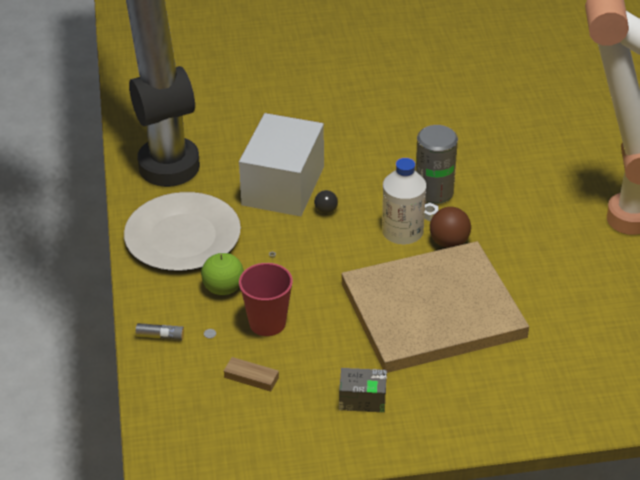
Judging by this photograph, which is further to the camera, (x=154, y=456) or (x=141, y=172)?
(x=141, y=172)

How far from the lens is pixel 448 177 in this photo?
2272mm

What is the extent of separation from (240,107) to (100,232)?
0.97m

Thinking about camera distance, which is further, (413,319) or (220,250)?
(220,250)

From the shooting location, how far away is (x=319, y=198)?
7.445 ft

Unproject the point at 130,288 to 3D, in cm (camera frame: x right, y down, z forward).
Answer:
(-29.5, 7.6, 216.8)

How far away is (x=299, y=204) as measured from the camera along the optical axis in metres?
2.27

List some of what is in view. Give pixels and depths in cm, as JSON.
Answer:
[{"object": "battery", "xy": [159, 331], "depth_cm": 207.3}, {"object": "bottle", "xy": [403, 204], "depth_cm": 218.0}]

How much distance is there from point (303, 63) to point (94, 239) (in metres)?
0.96

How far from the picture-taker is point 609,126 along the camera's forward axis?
2460 mm

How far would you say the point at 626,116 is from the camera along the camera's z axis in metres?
2.11

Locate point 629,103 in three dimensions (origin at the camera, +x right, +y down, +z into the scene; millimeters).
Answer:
(465, -205, 2089)

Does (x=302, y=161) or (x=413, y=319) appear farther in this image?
(x=302, y=161)

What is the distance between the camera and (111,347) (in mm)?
3092

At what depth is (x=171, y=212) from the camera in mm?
2290

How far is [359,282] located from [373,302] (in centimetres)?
4.8

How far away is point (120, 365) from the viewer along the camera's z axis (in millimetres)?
2048

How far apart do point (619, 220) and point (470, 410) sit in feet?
1.51
